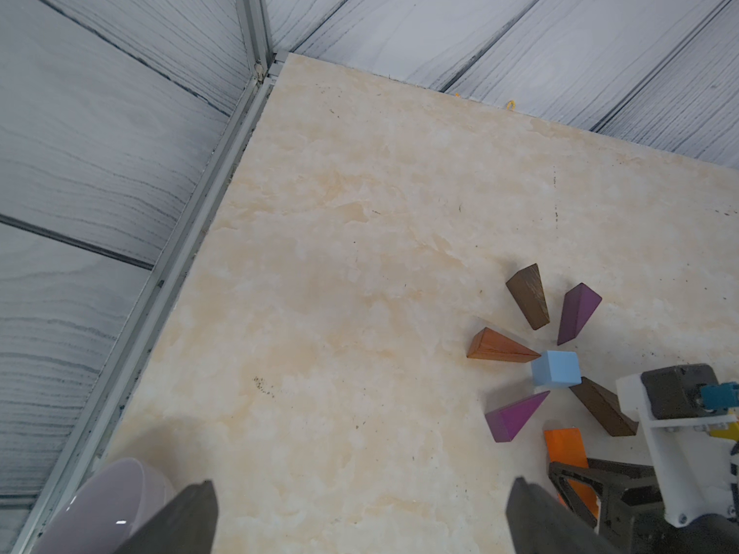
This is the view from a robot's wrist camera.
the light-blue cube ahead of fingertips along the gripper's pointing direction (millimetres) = 196
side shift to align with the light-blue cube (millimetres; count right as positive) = 195
